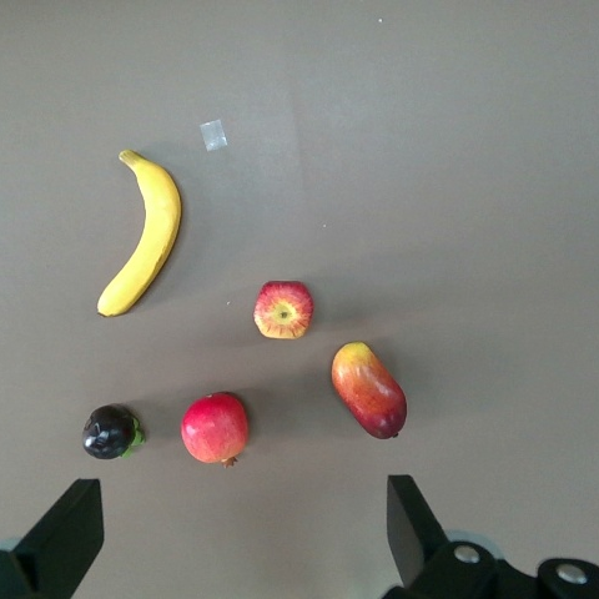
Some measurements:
Q: Which way in the image would the curved yellow banana need to slide to cover the oval red-and-yellow fruit @ (367, 387), left or right?
A: right
Q: Pushing the curved yellow banana from its right side in the image, would it travel toward the edge or the middle of the photo?
A: the edge
